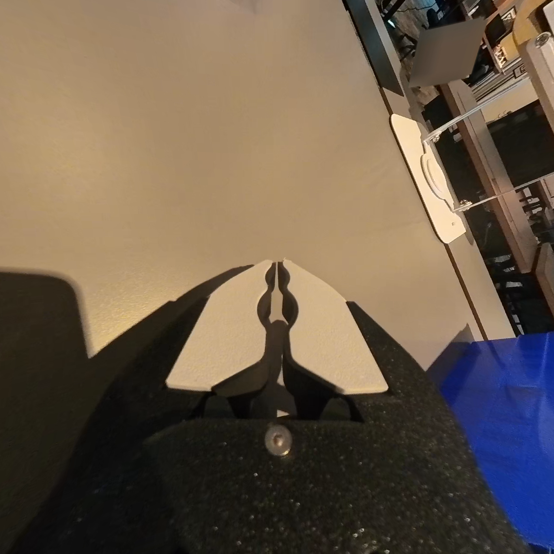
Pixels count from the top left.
How far from the camera would you say the spot at (338, 9) is?
14.2 inches
Which lies at a shorter distance from the camera: the blue bin @ (509, 419) or the bare pale table @ (180, 134)?
the bare pale table
How far is it from the blue bin @ (509, 419) over to the bare pale table @ (180, 134)?
12.3 inches
Nearer to camera: the spot at (85, 46), or the spot at (235, 111)?
the spot at (85, 46)
nearer the camera? the spot at (366, 3) or the spot at (461, 372)
the spot at (461, 372)
